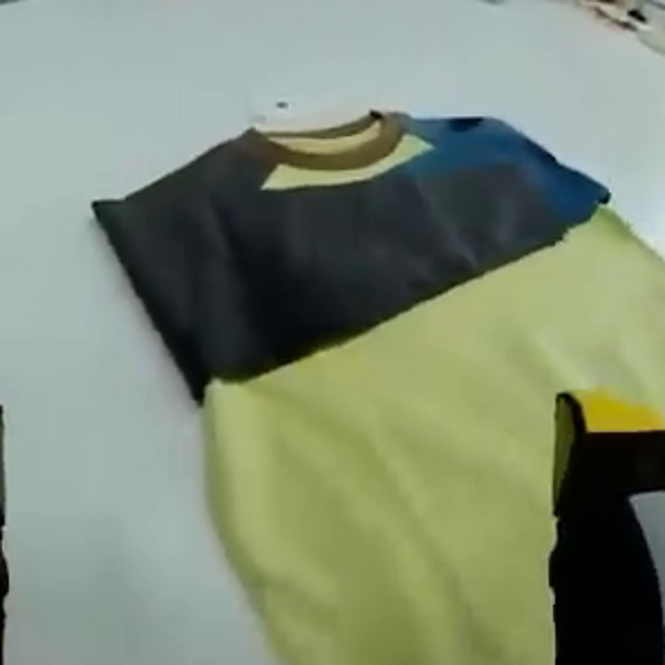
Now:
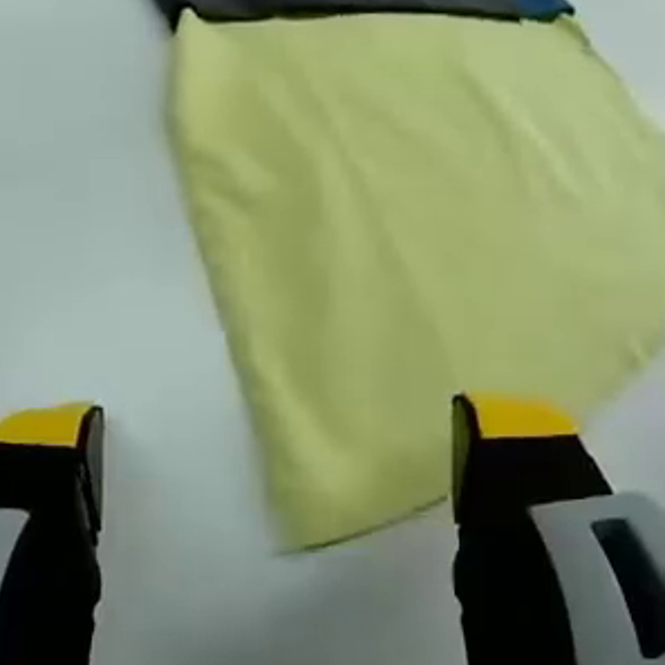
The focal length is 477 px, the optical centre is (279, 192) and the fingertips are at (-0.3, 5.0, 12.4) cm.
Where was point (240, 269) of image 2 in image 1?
out of view
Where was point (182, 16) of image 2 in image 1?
[208, 388]
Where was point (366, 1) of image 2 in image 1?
[407, 287]
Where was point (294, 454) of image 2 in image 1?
out of view
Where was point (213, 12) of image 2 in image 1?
[241, 367]
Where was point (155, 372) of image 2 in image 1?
out of view
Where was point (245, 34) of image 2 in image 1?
[279, 381]
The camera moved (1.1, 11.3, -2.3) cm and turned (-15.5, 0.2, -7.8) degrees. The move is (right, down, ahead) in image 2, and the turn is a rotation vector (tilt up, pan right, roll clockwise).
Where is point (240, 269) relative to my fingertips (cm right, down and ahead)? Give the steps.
Same point in image 1: out of view, so can't triangulate
Depth by eye ≈ 16.2 cm
Right of the camera = (x − centre x) × depth / focal length = (240 − 279) × 16.2 / 477 = -1.3 cm
Down from the camera = (y − centre y) × depth / focal length = (269 − 192) × 16.2 / 477 = 2.6 cm
Offset = (right, down, depth) − fingertips = (-1.3, 2.6, 16.2) − (-0.3, 5.0, 12.4) = (-1.0, -2.4, 3.8) cm
Between the fingers? no
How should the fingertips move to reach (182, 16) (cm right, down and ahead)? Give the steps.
Same point in image 1: (208, 388)
Lens distortion: too large to triangulate
Depth by eye ≈ 23.6 cm
Right of the camera ≈ -5.1 cm
Down from the camera ≈ -9.3 cm
Offset = (right, down, depth) − fingertips = (-5.1, -9.3, 23.6) − (-0.3, 5.0, 12.4) = (-4.8, -14.3, 11.2) cm
Between the fingers? no
